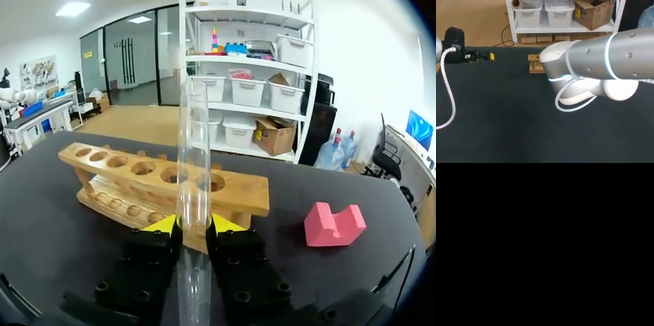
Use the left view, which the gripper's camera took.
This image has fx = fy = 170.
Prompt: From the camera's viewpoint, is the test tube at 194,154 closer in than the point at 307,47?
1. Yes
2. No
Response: 1

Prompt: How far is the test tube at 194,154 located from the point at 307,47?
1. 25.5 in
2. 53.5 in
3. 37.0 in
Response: 2

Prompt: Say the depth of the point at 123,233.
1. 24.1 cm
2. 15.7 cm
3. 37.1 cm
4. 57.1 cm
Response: 2

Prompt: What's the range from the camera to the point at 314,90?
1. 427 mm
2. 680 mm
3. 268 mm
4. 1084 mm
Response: 4

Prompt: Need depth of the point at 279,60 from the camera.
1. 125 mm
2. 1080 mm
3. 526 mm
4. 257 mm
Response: 2

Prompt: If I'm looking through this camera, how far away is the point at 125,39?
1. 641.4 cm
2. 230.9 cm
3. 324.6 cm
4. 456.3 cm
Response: 2

